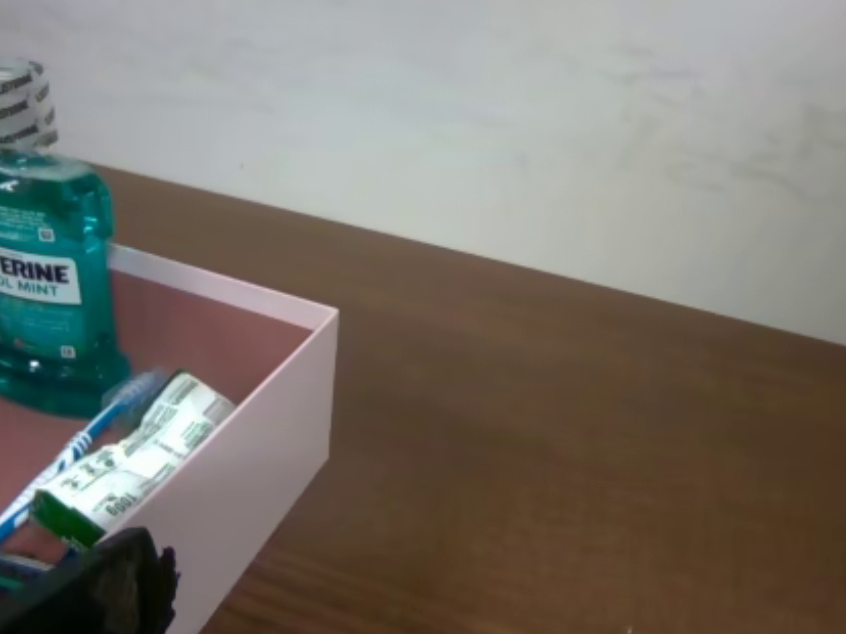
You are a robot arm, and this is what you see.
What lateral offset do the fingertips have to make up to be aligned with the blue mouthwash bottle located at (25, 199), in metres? Around 0.201 m left.
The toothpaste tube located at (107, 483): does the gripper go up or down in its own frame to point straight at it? Go down.
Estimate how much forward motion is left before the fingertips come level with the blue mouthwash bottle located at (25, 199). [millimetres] It's 211 mm.
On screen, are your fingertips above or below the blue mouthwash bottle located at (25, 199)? The fingertips appear below the blue mouthwash bottle located at (25, 199) in the shot.
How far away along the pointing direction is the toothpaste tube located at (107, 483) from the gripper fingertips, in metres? 0.143 m along the approach axis.
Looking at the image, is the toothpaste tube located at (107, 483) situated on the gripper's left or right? Looks like left.
